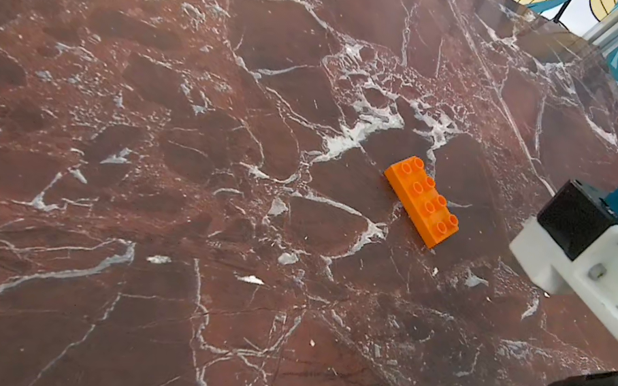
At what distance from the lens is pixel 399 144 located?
1.216 ft

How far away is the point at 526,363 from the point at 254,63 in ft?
0.94

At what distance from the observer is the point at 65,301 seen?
0.673ft

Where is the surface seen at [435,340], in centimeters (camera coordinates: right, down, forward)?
(8.4, 9.2, 29.6)

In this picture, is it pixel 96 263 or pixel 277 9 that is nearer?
pixel 96 263

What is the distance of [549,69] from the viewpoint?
0.60m

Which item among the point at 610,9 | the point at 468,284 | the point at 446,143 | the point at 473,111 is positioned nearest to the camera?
the point at 468,284

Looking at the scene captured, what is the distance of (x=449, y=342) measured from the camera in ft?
0.99

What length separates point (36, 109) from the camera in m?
0.24

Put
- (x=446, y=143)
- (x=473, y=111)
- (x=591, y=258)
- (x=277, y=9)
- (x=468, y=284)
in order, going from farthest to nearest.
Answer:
(x=473, y=111) > (x=446, y=143) > (x=277, y=9) > (x=468, y=284) > (x=591, y=258)

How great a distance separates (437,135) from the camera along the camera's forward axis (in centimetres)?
40.4

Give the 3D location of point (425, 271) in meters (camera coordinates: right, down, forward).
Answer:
(0.083, 0.053, 0.321)

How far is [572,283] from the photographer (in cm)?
20.3

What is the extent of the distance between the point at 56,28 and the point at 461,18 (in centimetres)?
43.1

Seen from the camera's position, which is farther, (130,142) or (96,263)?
(130,142)

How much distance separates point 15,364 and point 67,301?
30 millimetres

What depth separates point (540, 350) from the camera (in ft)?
1.12

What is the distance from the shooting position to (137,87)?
27.5 centimetres

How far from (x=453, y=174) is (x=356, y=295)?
0.530 ft

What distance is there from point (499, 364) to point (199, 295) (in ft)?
0.71

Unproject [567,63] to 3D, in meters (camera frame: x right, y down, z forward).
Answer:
(0.370, -0.172, 0.646)

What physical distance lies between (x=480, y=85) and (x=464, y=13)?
0.367 ft

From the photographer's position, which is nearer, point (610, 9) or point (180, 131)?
point (180, 131)
